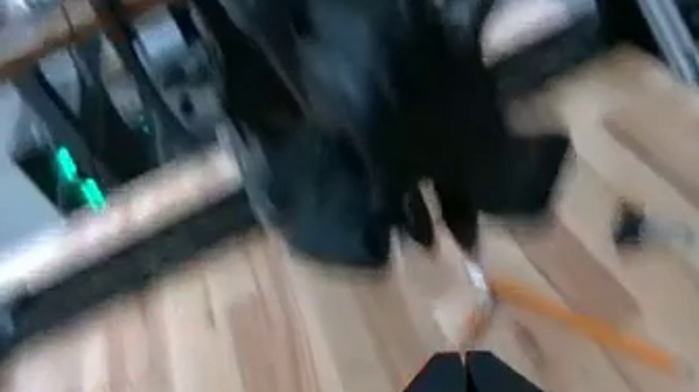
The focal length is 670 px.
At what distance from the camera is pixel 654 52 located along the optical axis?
0.672 m

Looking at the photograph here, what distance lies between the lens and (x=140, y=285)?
0.702 m

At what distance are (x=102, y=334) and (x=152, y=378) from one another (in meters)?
0.102

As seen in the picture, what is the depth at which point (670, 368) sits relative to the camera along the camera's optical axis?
0.411 metres

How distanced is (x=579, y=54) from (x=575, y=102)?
67 millimetres

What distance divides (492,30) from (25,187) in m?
2.801

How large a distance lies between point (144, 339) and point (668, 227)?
0.473 metres

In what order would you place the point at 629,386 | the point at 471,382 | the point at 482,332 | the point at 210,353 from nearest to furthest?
the point at 471,382 → the point at 629,386 → the point at 482,332 → the point at 210,353

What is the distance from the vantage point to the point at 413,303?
21.34 inches

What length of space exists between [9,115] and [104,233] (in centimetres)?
346.5

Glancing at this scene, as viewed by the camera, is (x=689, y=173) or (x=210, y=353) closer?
(x=689, y=173)

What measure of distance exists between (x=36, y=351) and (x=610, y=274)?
0.554 m

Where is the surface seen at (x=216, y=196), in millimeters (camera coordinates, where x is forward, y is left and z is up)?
(749, 142, -2)

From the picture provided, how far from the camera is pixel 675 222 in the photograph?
50.1 centimetres

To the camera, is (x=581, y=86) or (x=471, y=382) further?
(x=581, y=86)

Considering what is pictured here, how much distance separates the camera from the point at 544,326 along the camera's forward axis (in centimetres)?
47.6

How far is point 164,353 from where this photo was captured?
61.1 cm

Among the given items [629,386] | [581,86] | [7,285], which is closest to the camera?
[629,386]

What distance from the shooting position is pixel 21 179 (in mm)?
3196

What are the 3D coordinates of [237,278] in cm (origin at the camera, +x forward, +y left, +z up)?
(65.2, 10.6, -8.1)

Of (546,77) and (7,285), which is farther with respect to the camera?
(7,285)

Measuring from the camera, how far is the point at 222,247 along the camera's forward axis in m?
0.700

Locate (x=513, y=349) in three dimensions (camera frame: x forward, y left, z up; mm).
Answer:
(471, -119, -111)
